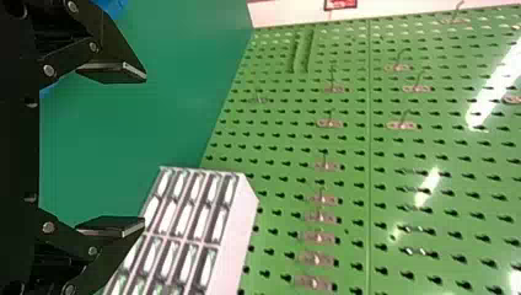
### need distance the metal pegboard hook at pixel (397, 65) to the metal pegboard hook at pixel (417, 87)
around 4.8 inches

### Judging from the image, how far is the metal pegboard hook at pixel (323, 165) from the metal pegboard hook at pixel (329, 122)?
around 6.0 inches

